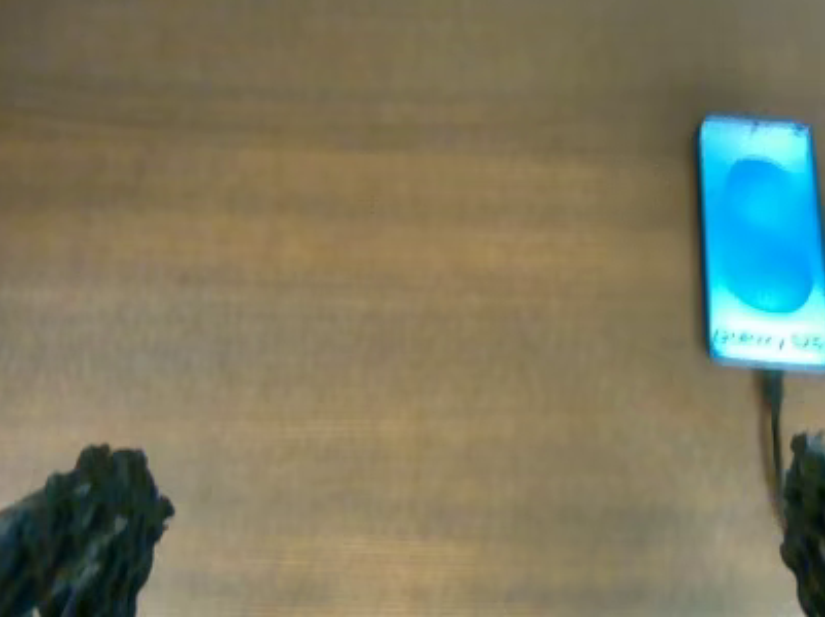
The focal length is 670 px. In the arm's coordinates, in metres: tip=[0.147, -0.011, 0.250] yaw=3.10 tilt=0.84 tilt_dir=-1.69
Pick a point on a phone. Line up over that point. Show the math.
Phone: pixel (770, 317)
Going straight down, the gripper lands at: (427, 505)
Error right in the picture ≈ 0.192 m
Error up in the picture ≈ 0.102 m
Picture right, in the arm's axes = (cos(yaw), sin(yaw)) = (cos(3.10), sin(3.10)) = (-0.999, 0.042)
Picture up, in the arm's axes = (-sin(yaw), cos(yaw)) = (-0.042, -0.999)
Move = error right × picture right + error up × picture up = 0.192 × (-0.999, 0.042) + 0.102 × (-0.042, -0.999) = (-0.196, -0.094) m
Goal = tip + move = (0.147, -0.011) + (-0.196, -0.094) = (-0.049, -0.105) m
Distance to move = √((-0.196)² + (-0.094)²) = 0.217 m
Lined up already (within 0.02 m)? 0.217 ≥ 0.02, so no
